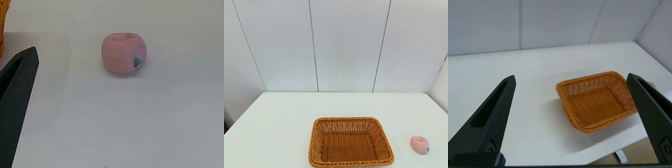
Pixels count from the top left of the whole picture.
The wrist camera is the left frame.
Any idea how wide the peach at (x=123, y=52) is in cm? Answer in JSON. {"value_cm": 6.3}
what is distance of the peach at (x=123, y=52) to the camera
In cm, please. Answer in JSON. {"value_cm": 36.1}
